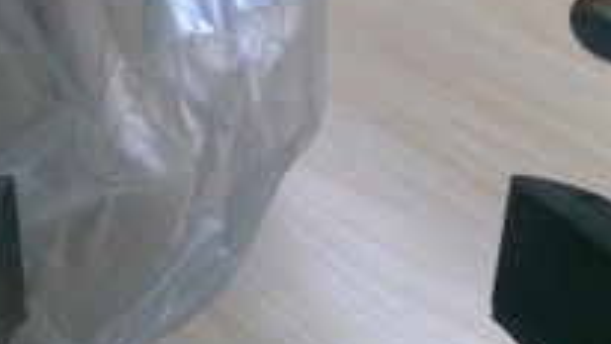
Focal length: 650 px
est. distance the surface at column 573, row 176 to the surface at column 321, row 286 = 11.9 centimeters
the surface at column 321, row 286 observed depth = 27.9 centimeters
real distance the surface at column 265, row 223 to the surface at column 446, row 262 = 7.8 centimeters
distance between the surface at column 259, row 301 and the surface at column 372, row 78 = 12.1 centimeters
